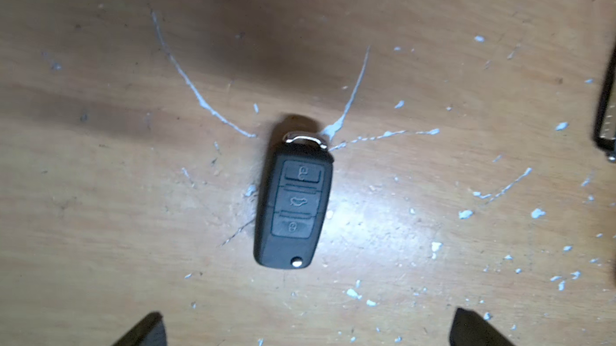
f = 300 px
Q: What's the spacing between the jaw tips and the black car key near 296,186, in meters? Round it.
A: 0.06 m
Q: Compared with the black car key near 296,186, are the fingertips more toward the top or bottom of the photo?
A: bottom
